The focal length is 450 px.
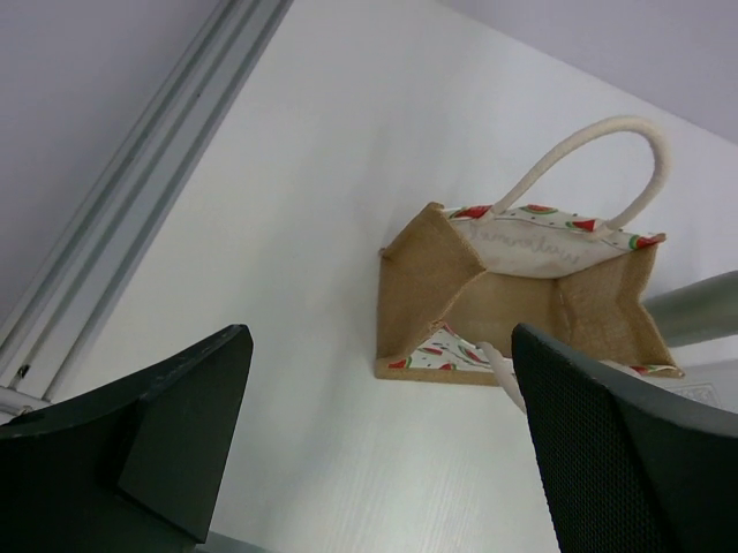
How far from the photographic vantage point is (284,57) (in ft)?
1.813

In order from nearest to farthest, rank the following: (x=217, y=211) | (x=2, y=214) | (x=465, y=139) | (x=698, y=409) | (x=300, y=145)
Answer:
(x=698, y=409) → (x=2, y=214) → (x=217, y=211) → (x=300, y=145) → (x=465, y=139)

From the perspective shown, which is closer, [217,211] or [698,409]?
[698,409]

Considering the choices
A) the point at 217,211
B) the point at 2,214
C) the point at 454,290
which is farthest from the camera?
the point at 217,211

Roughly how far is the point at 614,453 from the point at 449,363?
1.236 feet

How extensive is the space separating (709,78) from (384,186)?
0.487m

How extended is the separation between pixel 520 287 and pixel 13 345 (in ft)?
1.679

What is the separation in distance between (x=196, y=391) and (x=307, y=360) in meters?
0.341

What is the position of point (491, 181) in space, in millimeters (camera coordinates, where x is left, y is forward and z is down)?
(-146, 562, -120)

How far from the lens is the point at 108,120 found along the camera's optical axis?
1.524 ft

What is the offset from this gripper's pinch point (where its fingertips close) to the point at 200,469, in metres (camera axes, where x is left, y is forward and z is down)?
(0.043, -0.041, 0.027)

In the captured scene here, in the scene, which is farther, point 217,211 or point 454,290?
point 217,211

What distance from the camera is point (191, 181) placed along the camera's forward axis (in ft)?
1.564

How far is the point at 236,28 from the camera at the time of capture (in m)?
0.566

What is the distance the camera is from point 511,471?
451mm

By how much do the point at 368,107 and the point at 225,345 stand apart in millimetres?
490

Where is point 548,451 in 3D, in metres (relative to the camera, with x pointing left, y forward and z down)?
(-0.045, 0.117, 0.046)

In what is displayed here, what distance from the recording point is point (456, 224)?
0.390 meters

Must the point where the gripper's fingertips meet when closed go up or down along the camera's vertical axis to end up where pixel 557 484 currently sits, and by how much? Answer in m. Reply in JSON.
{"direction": "down", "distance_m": 0.033}

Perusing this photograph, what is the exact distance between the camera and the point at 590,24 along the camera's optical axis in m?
0.602

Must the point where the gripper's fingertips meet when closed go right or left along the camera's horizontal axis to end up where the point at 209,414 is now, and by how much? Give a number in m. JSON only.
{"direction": "left", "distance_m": 0.043}

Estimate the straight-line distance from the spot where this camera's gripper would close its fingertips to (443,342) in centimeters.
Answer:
23.1

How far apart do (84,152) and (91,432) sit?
47.6cm

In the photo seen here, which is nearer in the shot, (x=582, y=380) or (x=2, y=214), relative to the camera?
(x=582, y=380)

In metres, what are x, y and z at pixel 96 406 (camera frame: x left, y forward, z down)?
(0.050, 0.080, 0.023)

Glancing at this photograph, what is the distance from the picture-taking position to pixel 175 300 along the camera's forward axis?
43.3 centimetres

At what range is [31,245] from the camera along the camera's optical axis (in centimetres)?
42.3
